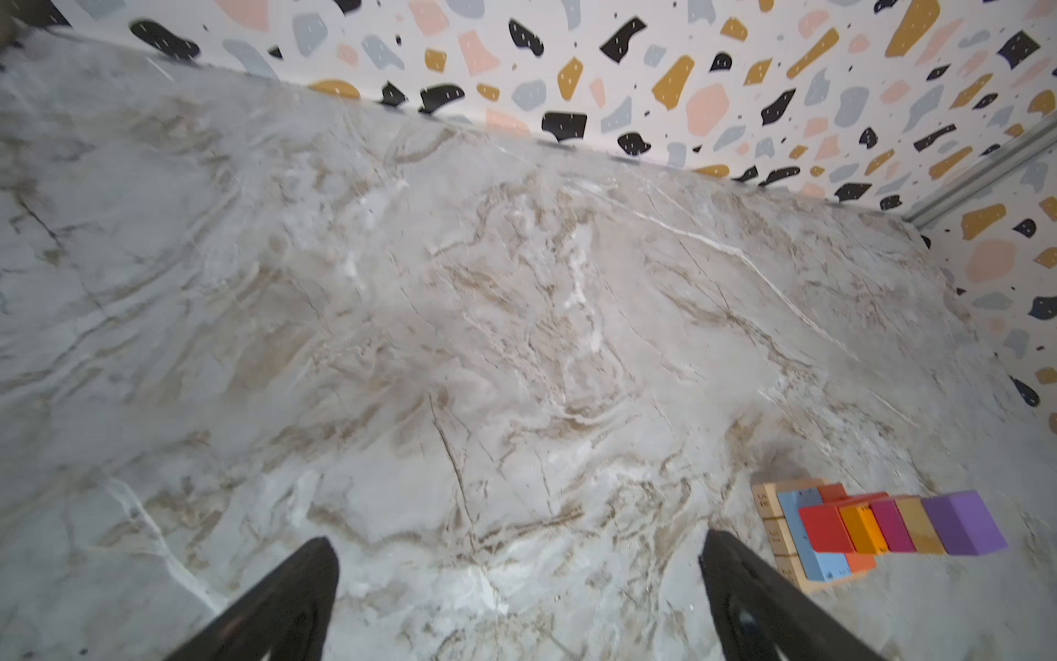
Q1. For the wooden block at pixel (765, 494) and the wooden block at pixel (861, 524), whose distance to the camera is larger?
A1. wooden block at pixel (765, 494)

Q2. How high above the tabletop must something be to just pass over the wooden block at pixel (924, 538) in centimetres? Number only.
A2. 10.3

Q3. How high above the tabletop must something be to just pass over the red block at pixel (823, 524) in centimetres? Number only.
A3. 5.8

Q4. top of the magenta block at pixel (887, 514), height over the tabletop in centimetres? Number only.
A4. 8.8

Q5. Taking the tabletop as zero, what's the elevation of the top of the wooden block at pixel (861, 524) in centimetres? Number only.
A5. 7.6

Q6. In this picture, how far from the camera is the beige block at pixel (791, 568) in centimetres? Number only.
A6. 29.2

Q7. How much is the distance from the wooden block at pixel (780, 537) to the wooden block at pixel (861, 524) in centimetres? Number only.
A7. 6.2

